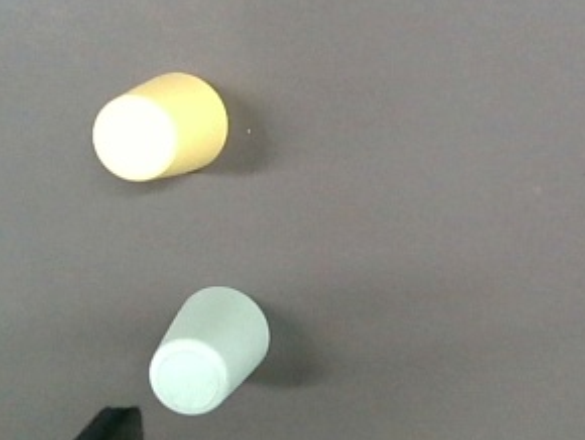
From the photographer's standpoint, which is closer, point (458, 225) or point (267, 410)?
point (458, 225)

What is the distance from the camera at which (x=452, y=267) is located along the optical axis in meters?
0.599

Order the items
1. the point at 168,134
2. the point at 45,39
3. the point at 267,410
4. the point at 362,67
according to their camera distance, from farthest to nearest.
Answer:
the point at 267,410
the point at 45,39
the point at 362,67
the point at 168,134

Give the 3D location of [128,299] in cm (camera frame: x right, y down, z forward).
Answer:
(-12.8, 6.2, 65.5)

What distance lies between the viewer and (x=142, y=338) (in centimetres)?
66.2

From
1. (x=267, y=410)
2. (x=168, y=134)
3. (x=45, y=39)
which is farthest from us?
(x=267, y=410)

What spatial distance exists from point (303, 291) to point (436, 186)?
0.441 feet

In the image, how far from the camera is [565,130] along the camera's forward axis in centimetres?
55.6

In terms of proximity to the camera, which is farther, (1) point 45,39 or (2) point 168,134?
(1) point 45,39

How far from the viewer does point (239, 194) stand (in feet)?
2.022

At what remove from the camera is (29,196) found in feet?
2.128

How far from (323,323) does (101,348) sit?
0.601ft

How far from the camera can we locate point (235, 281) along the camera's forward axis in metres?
0.635

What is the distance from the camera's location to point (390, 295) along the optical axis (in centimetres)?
61.4

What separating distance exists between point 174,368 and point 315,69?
23.5 centimetres

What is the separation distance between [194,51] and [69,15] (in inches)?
3.87

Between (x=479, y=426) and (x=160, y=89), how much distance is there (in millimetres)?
360

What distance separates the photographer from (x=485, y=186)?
22.77 inches

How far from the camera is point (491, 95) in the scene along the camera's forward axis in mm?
560

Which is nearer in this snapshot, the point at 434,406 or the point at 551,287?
the point at 551,287

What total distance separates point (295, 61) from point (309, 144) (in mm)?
63

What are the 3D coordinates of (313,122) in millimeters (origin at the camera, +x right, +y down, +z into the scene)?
(17, -74, 591)

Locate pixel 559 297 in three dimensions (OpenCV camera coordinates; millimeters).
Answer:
(207, 61, 589)
